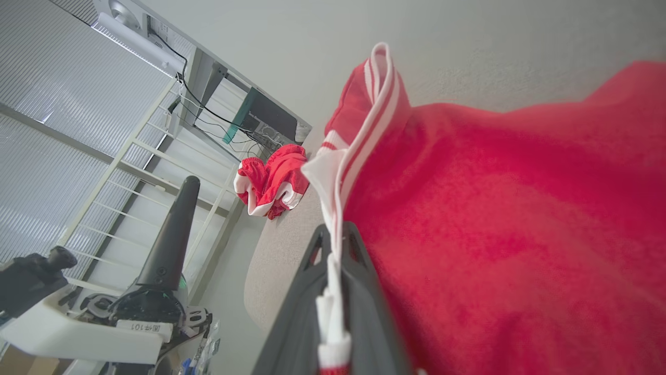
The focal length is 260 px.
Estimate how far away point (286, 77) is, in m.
0.90
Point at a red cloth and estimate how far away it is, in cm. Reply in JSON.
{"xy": [271, 184], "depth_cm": 44.8}
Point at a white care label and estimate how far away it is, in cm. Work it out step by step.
Pixel: (156, 327)
Opposite edges: (117, 321), (171, 333)
Apparent span = √((171 - 117)² + (333 - 321)²) = 55 px
Actual span ≈ 3.1 cm
Depth = focal length × actual span / apparent span = 260 × 3.1 / 55 = 14.7 cm
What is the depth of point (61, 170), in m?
1.73
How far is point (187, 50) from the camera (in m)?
0.98
